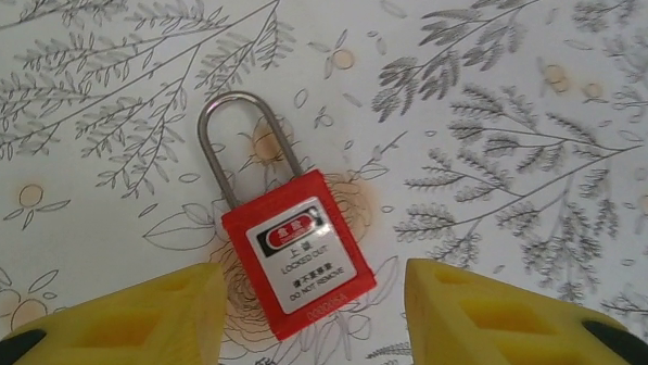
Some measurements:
wrist cam up-down from the tool axis to the shackle ... Up: 1.2 cm
axial distance tip to the padlock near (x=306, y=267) ... 3.7 cm
sideways alignment to the shackle ... Left: 3.0 cm
the shackle observed depth ... 16.2 cm
